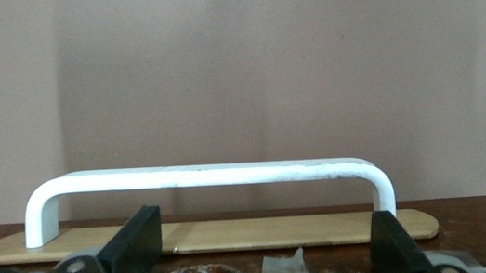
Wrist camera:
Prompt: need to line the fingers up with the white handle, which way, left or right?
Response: left

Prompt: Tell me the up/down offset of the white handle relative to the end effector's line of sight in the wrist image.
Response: up 0.5 cm

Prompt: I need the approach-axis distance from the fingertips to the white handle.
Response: 0.9 cm

